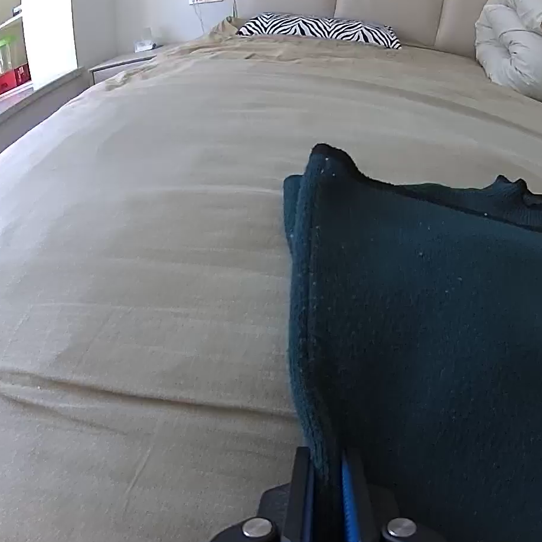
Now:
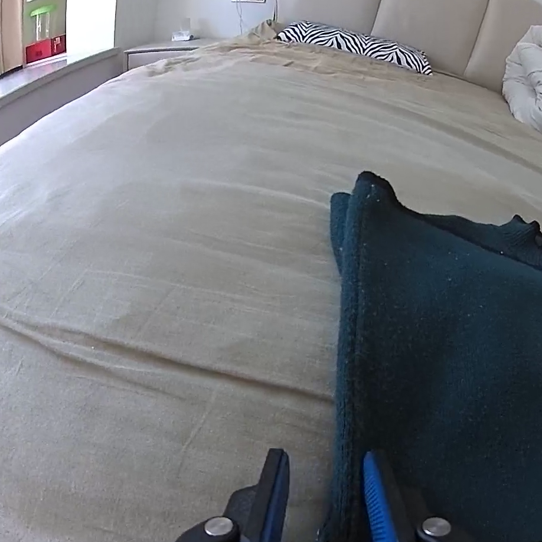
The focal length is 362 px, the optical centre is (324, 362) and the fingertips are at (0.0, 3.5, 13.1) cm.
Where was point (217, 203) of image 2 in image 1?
[164, 211]
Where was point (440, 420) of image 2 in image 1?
[418, 423]
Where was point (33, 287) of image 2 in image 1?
out of view
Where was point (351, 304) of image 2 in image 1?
[301, 301]
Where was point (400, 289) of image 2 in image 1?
[361, 274]
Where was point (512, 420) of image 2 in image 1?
[511, 415]
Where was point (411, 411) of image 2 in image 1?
[383, 422]
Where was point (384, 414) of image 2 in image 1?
[349, 431]
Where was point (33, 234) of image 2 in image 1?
out of view
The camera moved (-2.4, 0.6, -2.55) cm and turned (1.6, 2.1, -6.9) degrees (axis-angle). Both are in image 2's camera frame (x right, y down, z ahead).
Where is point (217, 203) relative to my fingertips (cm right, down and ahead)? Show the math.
Same point in image 1: (164, 211)
Lens distortion: too large to triangulate
Depth ≈ 22.6 cm
Right of the camera ≈ -7.5 cm
Down from the camera ≈ -11.0 cm
Offset = (right, down, depth) − fingertips = (-7.5, -11.0, 22.6) − (0.0, 3.5, 13.1) = (-7.5, -14.5, 9.5) cm
If I closed now, would that point be between the fingertips? no
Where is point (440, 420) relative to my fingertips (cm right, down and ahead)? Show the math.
Same point in image 1: (418, 423)
Lens distortion: small
Corrected for the turn = (418, 423) rotated by (-1.6, -2.1, 6.9) degrees = (396, 443)
Shift in x = 396 − 440 = -44 px
Pixels from centre = 396 − 324 = 72 px
Depth = (focal length × move right − pixels from centre × move ahead) ÷ shift = (362 × (-2.4) − 72 × (-2.55)) ÷ (-44) = (-868.8 − (-183.6)) ÷ (-44) = -685.2 ÷ (-44) = 15.6 cm
Right of the camera ≈ 5.2 cm
Down from the camera ≈ 2.6 cm
Offset = (right, down, depth) − fingertips = (5.2, 2.6, 15.6) − (0.0, 3.5, 13.1) = (5.2, -0.9, 2.5) cm
If I closed now, would that point be between the fingertips? no
